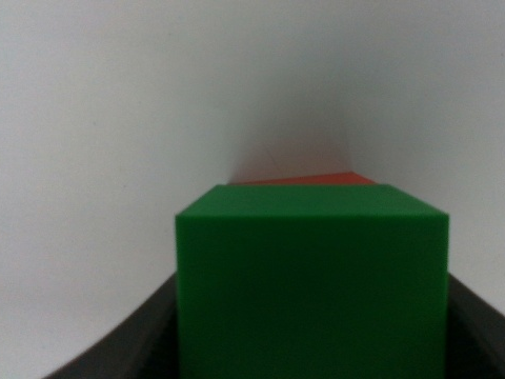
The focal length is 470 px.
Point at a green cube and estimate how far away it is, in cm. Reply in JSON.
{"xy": [310, 284], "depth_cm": 9.4}
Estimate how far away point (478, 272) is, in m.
0.189
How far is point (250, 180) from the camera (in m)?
0.174
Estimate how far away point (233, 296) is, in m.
0.093
